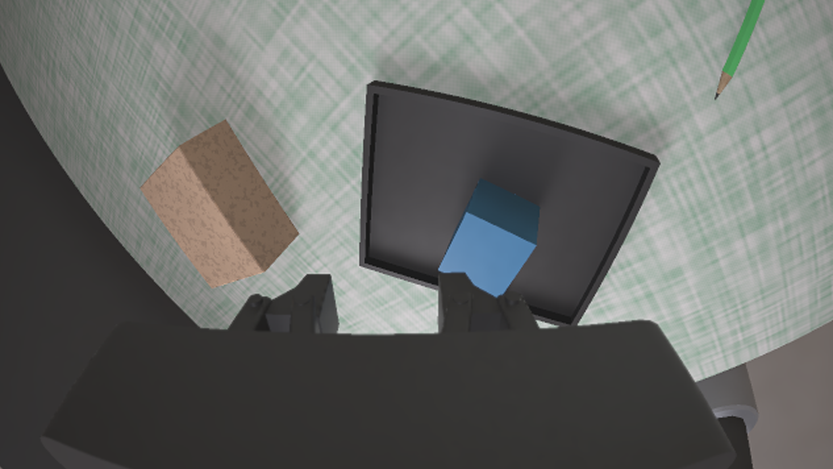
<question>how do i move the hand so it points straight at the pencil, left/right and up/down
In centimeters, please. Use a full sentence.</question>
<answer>To line the gripper up with the pencil, it should move 17.1 cm to the right and 12.4 cm up.</answer>
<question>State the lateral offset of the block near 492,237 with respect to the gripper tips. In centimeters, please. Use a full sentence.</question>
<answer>Laterally, the block near 492,237 lies away from the gripper tips by 5.0 cm to the right.</answer>
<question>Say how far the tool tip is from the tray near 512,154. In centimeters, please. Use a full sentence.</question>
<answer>The tray lies roughly 11.9 cm from the fingertips.</answer>
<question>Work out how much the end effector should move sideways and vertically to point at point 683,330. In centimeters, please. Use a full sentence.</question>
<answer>Pointing the fingers straight at point 683,330 calls for a shift of 20.9 cm to the right and 9.2 cm down.</answer>
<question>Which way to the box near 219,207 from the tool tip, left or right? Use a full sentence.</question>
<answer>To center on the box near 219,207, the arm must translate left.</answer>
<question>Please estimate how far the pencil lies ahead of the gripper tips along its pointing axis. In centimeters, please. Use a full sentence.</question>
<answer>The approach-axis offset between the TCP and the pencil is 4.6 cm.</answer>
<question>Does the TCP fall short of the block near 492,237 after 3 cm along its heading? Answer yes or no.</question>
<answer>yes</answer>
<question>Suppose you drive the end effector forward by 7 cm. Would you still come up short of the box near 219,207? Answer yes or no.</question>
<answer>yes</answer>
